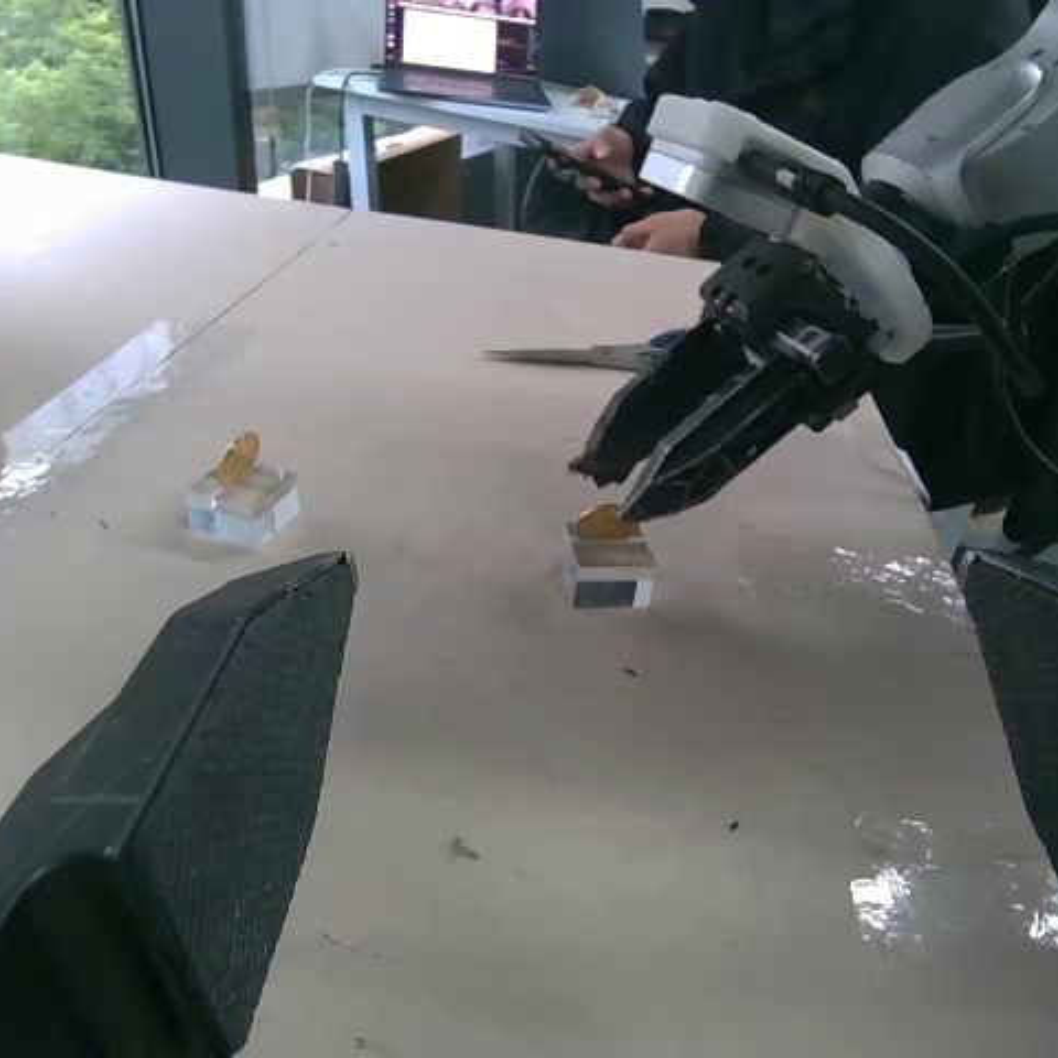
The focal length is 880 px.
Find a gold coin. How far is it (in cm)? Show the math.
Position in the image: (239, 461)
Edge pixels: (221, 483), (256, 439)
Apparent size = √((256 - 221)² + (483 - 439)²) = 56 px
Real size ≈ 2.1 cm
Depth = focal length · real size / apparent size = 880 · 2.1 / 56 = 33.0 cm
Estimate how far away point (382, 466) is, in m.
0.372
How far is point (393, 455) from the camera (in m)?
0.380
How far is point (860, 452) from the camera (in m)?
0.433
